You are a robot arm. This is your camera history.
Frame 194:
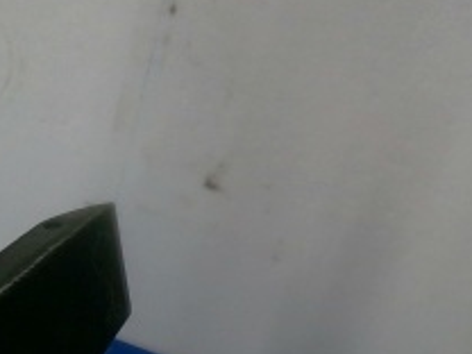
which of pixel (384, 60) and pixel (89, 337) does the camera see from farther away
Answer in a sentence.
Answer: Pixel (384, 60), it's more distant.
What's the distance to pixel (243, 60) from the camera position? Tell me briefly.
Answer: Somewhere near 21.4 centimetres.
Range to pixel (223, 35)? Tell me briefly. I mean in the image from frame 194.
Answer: About 21.5 centimetres from the camera.
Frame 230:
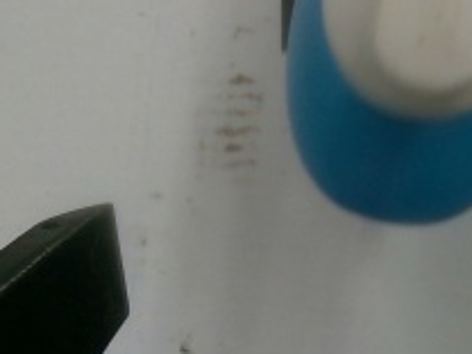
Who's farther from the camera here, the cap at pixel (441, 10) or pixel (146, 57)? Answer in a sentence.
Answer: I'd go with pixel (146, 57).
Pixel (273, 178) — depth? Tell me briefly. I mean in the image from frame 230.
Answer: Depth: 31.9 centimetres.
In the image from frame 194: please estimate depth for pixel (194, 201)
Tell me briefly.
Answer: Somewhere near 22.4 centimetres.
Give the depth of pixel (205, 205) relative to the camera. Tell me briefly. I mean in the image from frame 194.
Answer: Somewhere near 22.3 centimetres.
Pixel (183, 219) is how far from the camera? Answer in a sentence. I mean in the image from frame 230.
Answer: The depth is 33.3 centimetres.
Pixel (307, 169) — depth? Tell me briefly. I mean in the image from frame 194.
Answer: Roughly 21.1 centimetres from the viewpoint.
